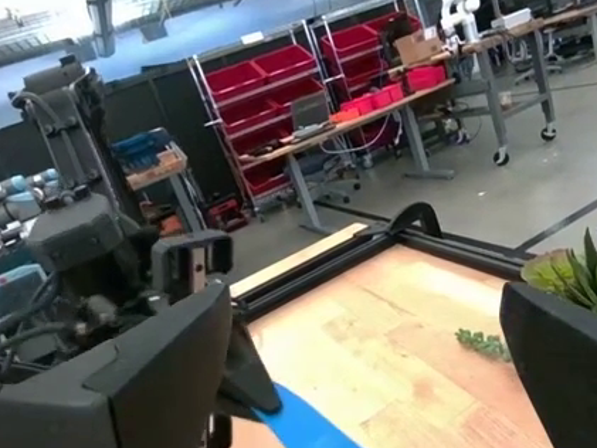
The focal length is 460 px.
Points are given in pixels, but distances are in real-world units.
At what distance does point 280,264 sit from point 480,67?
3.005 m

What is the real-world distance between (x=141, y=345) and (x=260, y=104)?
4.200 m

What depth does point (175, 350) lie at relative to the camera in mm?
77

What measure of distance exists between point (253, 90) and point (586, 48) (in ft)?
14.155

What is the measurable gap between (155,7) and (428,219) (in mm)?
4567

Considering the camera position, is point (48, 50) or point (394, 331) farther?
point (48, 50)

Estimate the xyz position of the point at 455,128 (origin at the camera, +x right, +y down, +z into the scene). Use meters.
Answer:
(1.503, -0.913, 4.288)

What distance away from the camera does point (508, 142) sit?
12.164ft

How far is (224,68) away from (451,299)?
3961mm

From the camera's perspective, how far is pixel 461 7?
3.097 m

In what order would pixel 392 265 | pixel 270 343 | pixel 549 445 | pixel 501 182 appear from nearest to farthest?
1. pixel 549 445
2. pixel 270 343
3. pixel 392 265
4. pixel 501 182

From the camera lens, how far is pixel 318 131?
340.8 centimetres

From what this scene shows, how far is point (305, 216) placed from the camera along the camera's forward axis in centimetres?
385.4

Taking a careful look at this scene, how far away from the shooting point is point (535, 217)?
2384 millimetres

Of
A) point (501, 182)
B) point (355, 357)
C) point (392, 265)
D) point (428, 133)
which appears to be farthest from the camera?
point (428, 133)

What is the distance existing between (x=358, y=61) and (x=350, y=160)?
992 millimetres

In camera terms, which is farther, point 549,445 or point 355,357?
point 355,357

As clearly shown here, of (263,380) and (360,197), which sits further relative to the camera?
(360,197)

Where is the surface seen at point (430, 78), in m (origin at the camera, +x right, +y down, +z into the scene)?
(1.011, -1.112, 3.444)

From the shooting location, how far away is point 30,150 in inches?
151.82

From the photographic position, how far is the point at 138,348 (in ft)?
0.238

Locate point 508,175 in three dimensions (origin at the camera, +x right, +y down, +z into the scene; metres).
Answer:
(1.442, -0.336, 3.068)

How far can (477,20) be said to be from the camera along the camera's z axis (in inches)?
130.81
